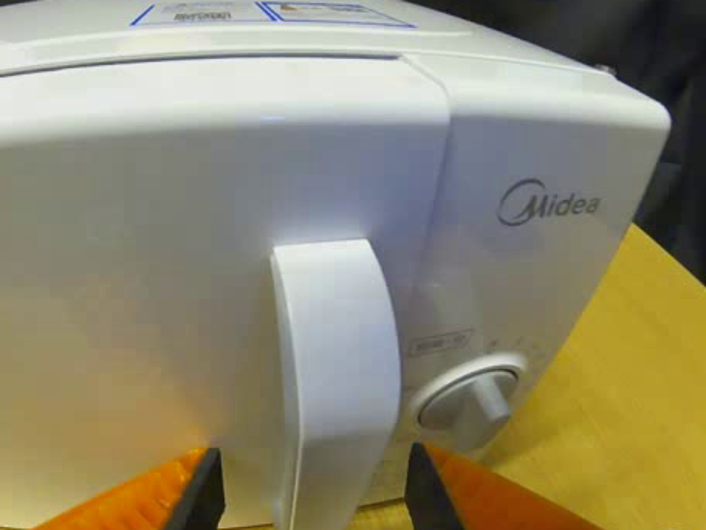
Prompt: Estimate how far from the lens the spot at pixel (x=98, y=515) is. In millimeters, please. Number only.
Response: 92

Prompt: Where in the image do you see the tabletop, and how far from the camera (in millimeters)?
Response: (x=682, y=375), 332 mm

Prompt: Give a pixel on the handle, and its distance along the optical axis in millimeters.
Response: (x=335, y=385), 88 mm

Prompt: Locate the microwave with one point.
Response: (x=62, y=284)

